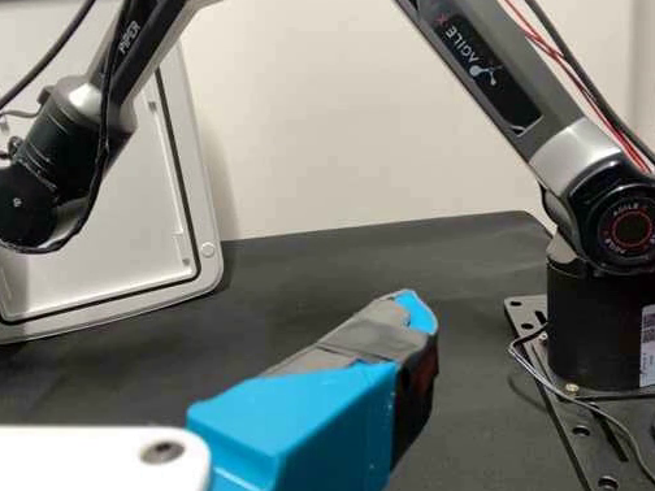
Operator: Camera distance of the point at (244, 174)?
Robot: 0.822 m
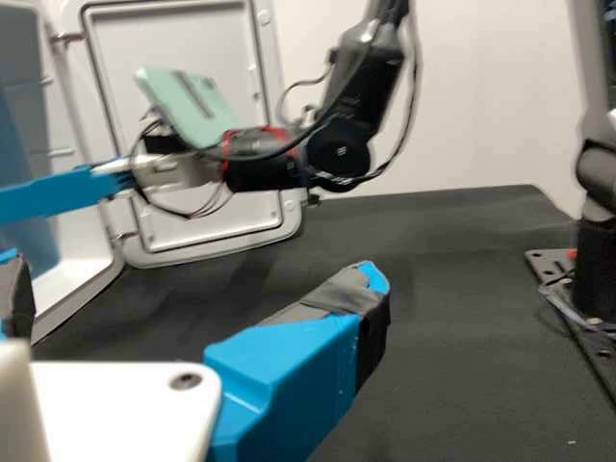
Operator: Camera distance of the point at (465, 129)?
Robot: 0.771 m
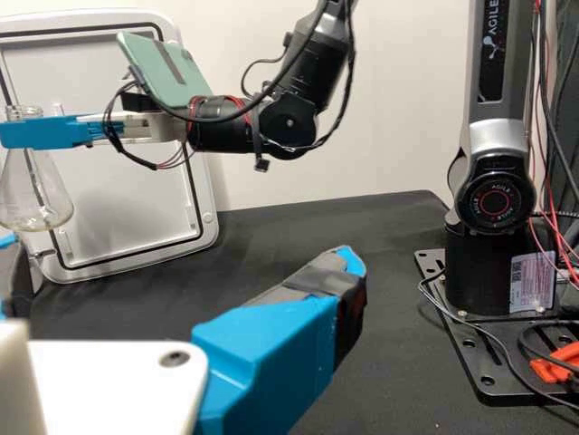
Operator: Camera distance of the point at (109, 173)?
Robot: 0.609 m
